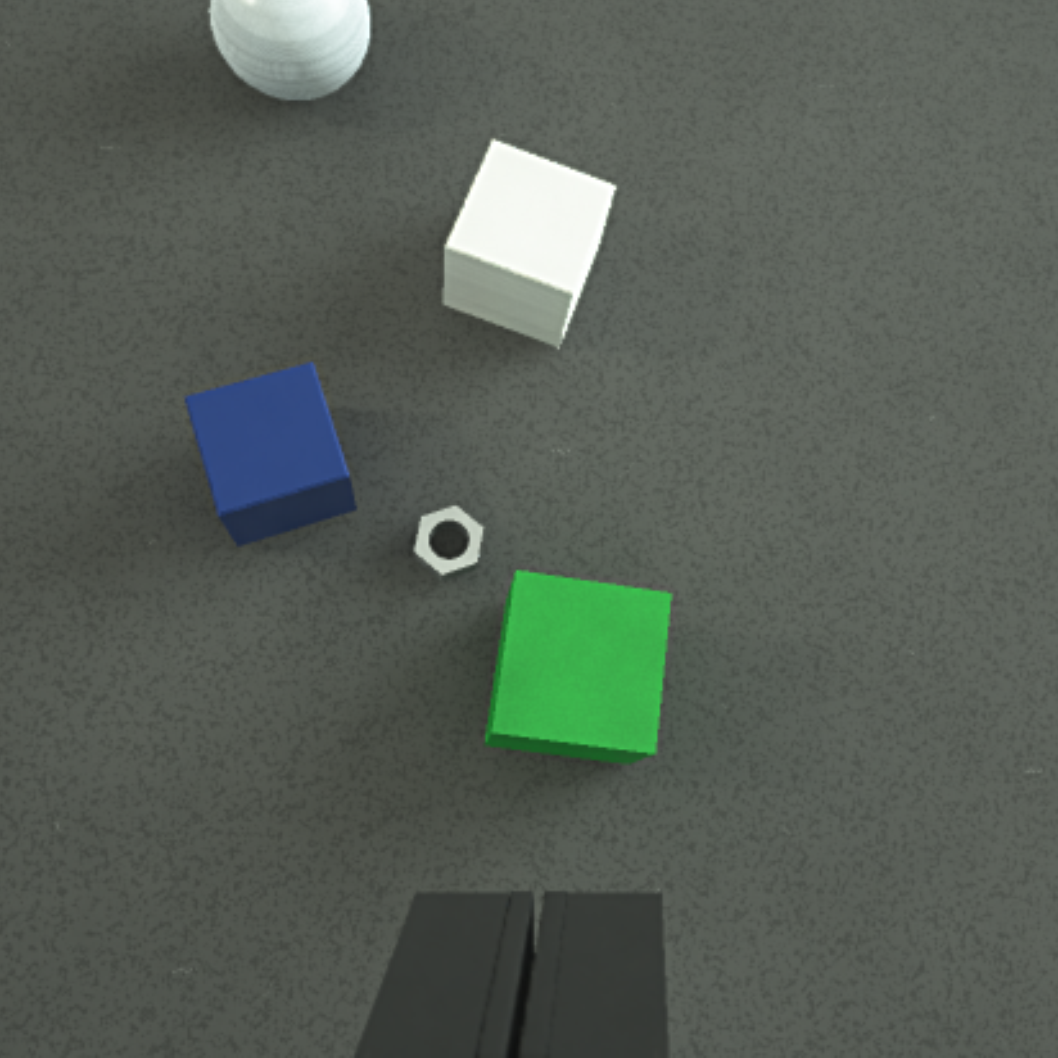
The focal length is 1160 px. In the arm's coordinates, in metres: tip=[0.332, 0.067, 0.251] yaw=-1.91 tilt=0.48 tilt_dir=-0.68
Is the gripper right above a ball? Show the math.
Ball: pixel (291, 19)
Where the gripper would land: (475, 900)
Offset right in the image: about -0.059 m
Offset up in the image: about 0.217 m
Image right, in the arm's axes = (cos(yaw), sin(yaw)) = (cos(-1.91), sin(-1.91)) = (-0.333, -0.943)
Image up, in the arm's axes = (-sin(yaw), cos(yaw)) = (0.943, -0.333)
Move = offset right * image right + offset up * image up = -0.059 * (-0.333, -0.943) + 0.217 * (0.943, -0.333) = (0.224, -0.017) m
New position = tip + move = (0.332, 0.067) + (0.224, -0.017) = (0.556, 0.050) m
Length of the move = sqrt(0.224^2 + (-0.017)^2) = 0.225 m
Lined up (within 0.02 m)? 0.225 >= 0.02, so no
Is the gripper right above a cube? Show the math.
Cube: pixel (579, 668)
Where the gripper would land: (475, 900)
Offset right in the image: about 0.019 m
Offset up in the image: about 0.050 m
Image right, in the arm's axes = (cos(yaw), sin(yaw)) = (cos(-1.91), sin(-1.91)) = (-0.333, -0.943)
Image up, in the arm's axes = (-sin(yaw), cos(yaw)) = (0.943, -0.333)
Move = offset right * image right + offset up * image up = 0.019 * (-0.333, -0.943) + 0.050 * (0.943, -0.333) = (0.041, -0.035) m
New position = tip + move = (0.332, 0.067) + (0.041, -0.035) = (0.373, 0.032) m
Length of the move = sqrt(0.041^2 + (-0.035)^2) = 0.054 m
Lined up (within 0.02 m)? 0.054 >= 0.02, so no
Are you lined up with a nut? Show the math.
Nut: pixel (448, 522)
Where the gripper would land: (475, 900)
Offset right in the image: about -0.012 m
Offset up in the image: about 0.091 m
Image right, in the arm's axes = (cos(yaw), sin(yaw)) = (cos(-1.91), sin(-1.91)) = (-0.333, -0.943)
Image up, in the arm's axes = (-sin(yaw), cos(yaw)) = (0.943, -0.333)
Move = offset right * image right + offset up * image up = -0.012 * (-0.333, -0.943) + 0.091 * (0.943, -0.333) = (0.090, -0.019) m
New position = tip + move = (0.332, 0.067) + (0.090, -0.019) = (0.422, 0.048) m
Length of the move = sqrt(0.090^2 + (-0.019)^2) = 0.092 m
Lined up (within 0.02 m)? 0.092 >= 0.02, so no
